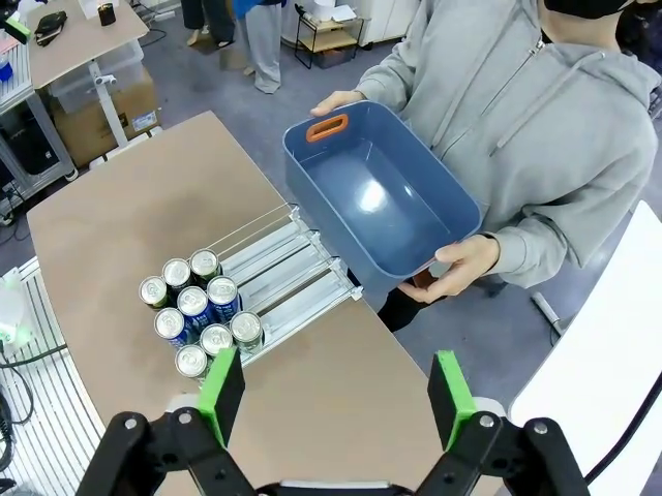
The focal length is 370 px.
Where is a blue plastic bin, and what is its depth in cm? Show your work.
Position in the image: (383, 198)
Endpoints: (313, 119), (432, 259)
Size in pixels = sqrt((432 - 313)**2 + (259 - 119)**2) = 184 px
True size ~ 28.8 cm
Distance = focal length * true size / size in pixels = 370 * 28.8 / 184 = 57.9 cm
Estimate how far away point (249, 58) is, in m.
2.051
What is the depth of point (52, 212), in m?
0.755
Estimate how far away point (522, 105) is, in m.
0.438
